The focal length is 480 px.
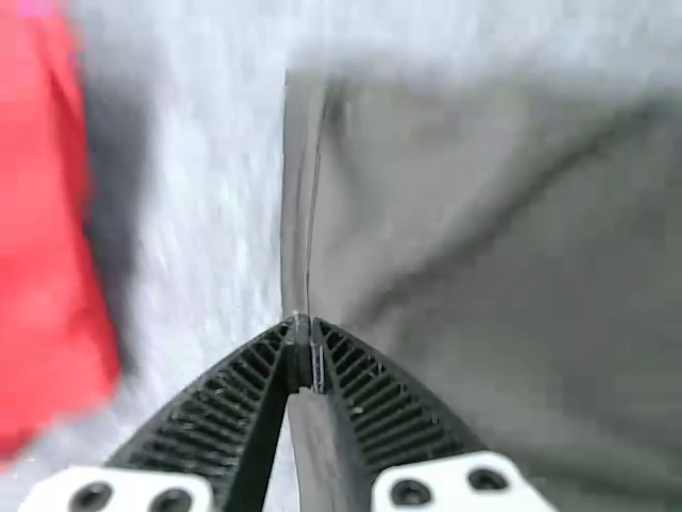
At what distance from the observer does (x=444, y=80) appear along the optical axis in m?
0.196

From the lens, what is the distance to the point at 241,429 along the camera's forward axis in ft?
0.293

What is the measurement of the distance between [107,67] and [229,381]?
16.6 centimetres

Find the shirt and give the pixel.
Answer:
(500, 267)

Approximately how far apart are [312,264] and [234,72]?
0.292 ft

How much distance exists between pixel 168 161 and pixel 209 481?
15.6 cm

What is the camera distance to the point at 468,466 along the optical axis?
75mm

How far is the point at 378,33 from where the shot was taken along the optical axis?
20.1 centimetres

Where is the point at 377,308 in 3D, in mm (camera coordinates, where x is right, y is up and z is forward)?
(20, -23, 189)

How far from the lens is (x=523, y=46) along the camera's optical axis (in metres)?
0.194

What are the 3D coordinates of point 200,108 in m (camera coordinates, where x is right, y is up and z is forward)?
(-0.053, 0.060, 0.206)

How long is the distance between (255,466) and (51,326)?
148mm

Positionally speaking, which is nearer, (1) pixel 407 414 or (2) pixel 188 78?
(1) pixel 407 414

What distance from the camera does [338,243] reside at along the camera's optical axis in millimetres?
189

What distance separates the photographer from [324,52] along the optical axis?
7.96 inches

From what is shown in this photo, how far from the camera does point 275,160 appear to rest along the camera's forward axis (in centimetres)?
20.1

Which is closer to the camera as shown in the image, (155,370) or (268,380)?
(268,380)

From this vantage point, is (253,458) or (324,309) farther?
(324,309)
